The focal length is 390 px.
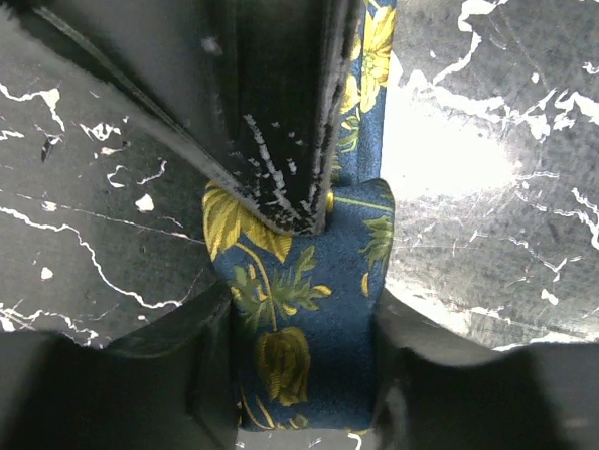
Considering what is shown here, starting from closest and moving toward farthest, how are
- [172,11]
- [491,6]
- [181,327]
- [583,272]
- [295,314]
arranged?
1. [172,11]
2. [181,327]
3. [295,314]
4. [491,6]
5. [583,272]

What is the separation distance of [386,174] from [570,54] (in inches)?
3.15

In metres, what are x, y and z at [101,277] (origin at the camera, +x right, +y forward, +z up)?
(-0.078, 0.155, -0.020)

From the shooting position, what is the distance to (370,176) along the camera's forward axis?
11.7 cm

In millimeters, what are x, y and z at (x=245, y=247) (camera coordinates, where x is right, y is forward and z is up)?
(-15, 107, -6)

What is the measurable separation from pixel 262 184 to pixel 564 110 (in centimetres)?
12.5

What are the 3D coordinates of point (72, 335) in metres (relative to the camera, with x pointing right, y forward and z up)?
(-0.091, 0.159, -0.045)

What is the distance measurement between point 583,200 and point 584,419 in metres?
0.14

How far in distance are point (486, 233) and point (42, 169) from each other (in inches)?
6.73

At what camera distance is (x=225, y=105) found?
0.247ft

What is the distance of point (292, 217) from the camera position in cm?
10.1

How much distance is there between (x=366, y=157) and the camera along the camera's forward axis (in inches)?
4.56

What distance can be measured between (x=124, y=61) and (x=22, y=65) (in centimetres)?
9.9

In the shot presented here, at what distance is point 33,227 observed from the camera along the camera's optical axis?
0.15 meters

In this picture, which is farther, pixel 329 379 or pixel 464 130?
pixel 464 130

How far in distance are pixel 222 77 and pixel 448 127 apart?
102mm

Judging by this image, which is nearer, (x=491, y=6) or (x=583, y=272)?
(x=491, y=6)

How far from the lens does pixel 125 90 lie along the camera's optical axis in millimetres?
75

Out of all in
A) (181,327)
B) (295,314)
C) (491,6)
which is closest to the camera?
(181,327)

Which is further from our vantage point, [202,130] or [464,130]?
[464,130]

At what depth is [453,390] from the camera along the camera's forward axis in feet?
0.20

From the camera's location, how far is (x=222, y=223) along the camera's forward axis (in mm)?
107

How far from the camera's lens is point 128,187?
0.485 ft
